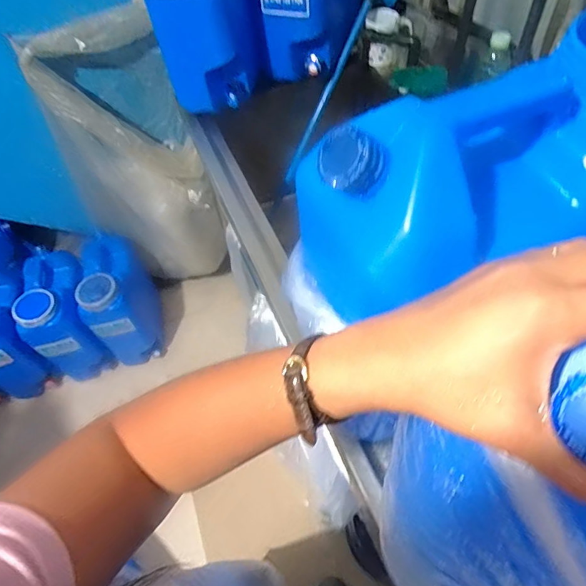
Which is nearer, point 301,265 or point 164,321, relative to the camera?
point 301,265

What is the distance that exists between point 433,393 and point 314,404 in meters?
0.065

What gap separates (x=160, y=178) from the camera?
1287mm

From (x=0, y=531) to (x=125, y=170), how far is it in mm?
1214

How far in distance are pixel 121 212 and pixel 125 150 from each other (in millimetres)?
293

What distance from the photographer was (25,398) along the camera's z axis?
62.26 inches

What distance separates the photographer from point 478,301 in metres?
0.191

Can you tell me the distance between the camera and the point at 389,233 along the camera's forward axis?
0.270m

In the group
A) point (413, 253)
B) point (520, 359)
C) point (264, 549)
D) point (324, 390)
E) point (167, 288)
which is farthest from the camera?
point (167, 288)

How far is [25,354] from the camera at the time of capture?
1377 millimetres

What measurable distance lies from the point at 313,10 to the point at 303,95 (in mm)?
194

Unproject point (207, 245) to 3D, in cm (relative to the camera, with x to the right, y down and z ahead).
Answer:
(-31.5, -17.7, 157.5)

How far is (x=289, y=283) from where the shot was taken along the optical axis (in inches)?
15.65

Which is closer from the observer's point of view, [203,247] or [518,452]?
[518,452]

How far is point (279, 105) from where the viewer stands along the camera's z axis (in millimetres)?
1059

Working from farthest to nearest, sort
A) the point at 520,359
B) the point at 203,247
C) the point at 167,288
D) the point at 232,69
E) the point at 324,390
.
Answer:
the point at 167,288
the point at 203,247
the point at 232,69
the point at 324,390
the point at 520,359

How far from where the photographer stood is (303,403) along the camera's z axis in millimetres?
231

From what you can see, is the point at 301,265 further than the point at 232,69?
No

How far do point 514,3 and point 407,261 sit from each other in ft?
2.726

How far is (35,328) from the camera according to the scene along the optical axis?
4.205 feet

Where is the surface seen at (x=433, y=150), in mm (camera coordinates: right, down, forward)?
(86, -87, 256)

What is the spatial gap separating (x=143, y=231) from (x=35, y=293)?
38.5cm

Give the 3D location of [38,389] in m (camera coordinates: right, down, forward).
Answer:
(-0.941, 0.358, 1.582)
